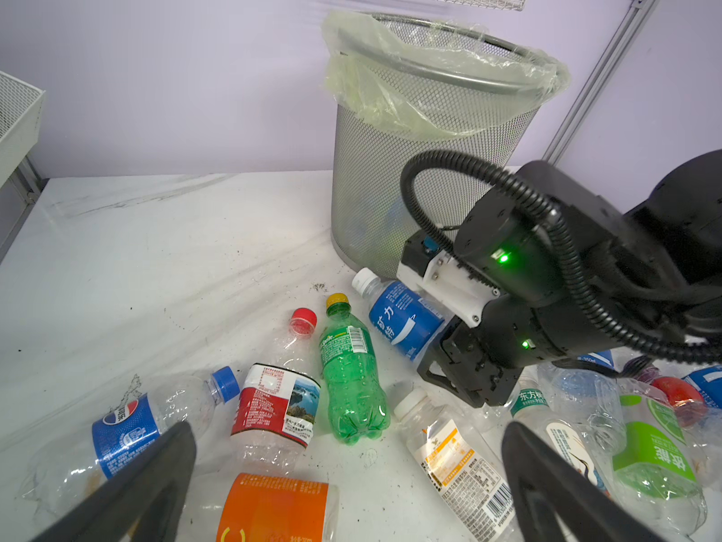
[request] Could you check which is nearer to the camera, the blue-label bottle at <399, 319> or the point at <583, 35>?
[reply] blue-label bottle at <399, 319>
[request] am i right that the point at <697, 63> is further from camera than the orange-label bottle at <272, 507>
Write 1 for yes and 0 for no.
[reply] 1
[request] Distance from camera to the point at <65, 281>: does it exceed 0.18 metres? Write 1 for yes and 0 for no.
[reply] 1
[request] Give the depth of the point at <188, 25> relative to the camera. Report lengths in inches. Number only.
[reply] 18.0
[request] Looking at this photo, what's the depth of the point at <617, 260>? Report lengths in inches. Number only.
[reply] 6.4
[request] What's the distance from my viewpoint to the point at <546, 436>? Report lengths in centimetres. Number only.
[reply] 30.2
